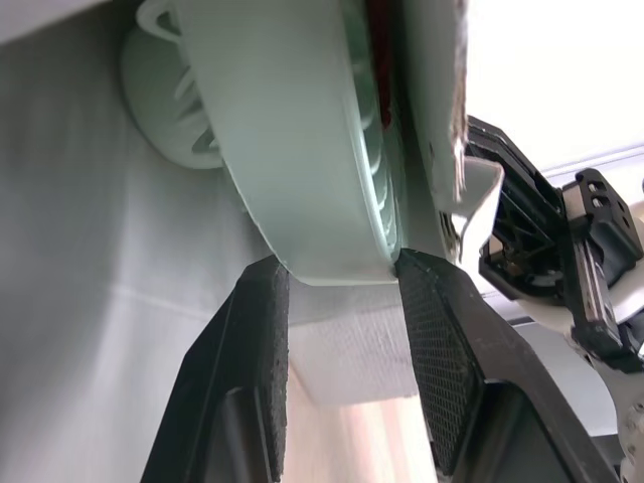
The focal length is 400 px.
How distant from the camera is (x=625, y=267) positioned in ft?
0.58

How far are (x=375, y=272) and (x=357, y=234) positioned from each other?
0.051 feet

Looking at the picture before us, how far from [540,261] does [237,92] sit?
0.18 meters

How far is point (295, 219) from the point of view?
74 millimetres

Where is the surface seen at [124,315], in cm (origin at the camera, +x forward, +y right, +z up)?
(11.5, -5.9, -2.1)

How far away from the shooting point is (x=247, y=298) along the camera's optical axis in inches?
2.90

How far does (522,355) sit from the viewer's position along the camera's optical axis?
0.06 m

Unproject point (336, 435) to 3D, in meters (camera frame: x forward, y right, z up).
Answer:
(0.261, 0.005, -0.127)

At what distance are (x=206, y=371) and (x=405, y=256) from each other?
0.05 meters

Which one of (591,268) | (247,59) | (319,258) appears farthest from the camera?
(591,268)

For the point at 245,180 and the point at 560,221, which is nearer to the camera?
the point at 245,180

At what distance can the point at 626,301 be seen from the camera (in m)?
0.18

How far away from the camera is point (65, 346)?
0.10m

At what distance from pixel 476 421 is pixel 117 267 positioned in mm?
102

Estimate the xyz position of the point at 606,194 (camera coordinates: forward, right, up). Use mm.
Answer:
(177, 123, 21)

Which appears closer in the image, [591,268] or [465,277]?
[465,277]

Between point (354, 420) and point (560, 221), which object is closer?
point (560, 221)

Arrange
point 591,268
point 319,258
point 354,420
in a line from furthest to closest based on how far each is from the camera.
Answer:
point 354,420 > point 591,268 > point 319,258

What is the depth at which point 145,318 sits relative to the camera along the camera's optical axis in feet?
0.40

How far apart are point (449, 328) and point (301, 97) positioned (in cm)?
4.4

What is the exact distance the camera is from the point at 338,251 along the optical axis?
0.08 m

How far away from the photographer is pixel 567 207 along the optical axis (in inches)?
7.24

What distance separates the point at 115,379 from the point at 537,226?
17.7 centimetres
